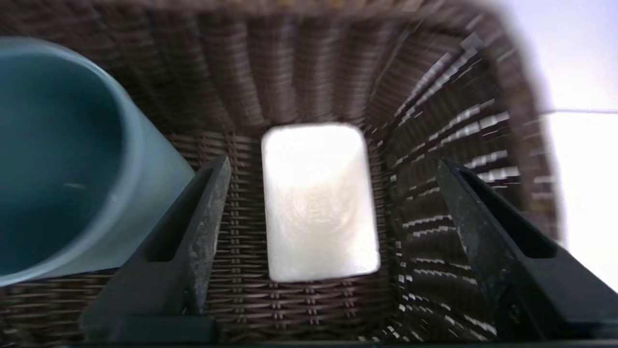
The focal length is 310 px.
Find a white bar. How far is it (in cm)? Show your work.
Location: (318, 203)
Edges: (313, 123), (325, 278)
Size in pixels = sqrt((325 - 313)^2 + (278 - 123)^2) = 155 px
True size: about 8.7 cm
Depth = focal length * true size / size in pixels = 310 * 8.7 / 155 = 17.4 cm
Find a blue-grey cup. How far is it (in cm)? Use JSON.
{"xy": [63, 159], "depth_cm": 14.3}
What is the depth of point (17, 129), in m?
0.120
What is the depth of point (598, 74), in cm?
25.7
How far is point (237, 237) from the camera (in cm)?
19.8
